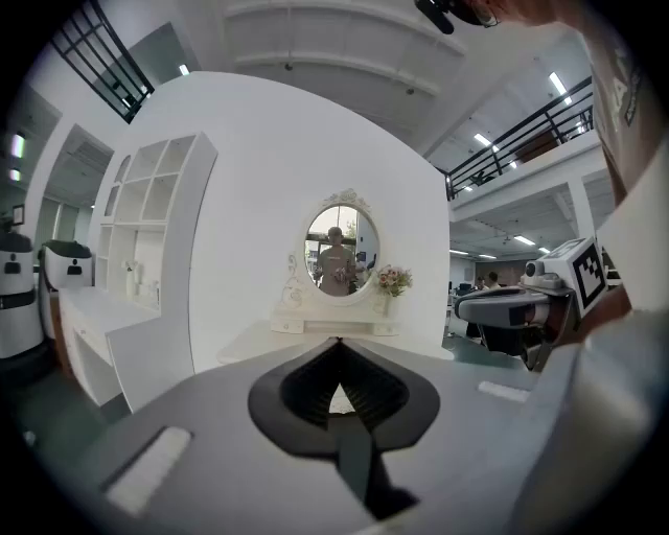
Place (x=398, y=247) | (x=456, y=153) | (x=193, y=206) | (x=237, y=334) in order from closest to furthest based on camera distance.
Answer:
(x=193, y=206) → (x=237, y=334) → (x=398, y=247) → (x=456, y=153)

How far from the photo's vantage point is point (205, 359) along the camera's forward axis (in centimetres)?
75.6

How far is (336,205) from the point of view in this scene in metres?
0.929

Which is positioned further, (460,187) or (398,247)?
(460,187)

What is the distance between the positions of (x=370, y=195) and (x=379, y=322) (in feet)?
2.680

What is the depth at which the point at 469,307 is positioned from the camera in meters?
0.142

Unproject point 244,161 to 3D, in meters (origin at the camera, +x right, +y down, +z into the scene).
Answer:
(-0.591, -0.674, 0.817)

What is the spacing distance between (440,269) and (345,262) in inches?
32.59

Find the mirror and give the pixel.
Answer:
[339,247]

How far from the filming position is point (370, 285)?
0.987 m

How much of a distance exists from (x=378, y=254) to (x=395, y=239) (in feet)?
0.563

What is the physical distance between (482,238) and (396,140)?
218.37 inches

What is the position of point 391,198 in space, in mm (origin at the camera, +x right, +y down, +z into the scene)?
(393, -488, 1040)

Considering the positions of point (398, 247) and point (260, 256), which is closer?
point (260, 256)

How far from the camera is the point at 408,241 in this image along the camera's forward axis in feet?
3.505

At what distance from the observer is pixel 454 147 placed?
292.8cm

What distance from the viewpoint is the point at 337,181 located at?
957 mm

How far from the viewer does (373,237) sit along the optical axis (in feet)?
3.384
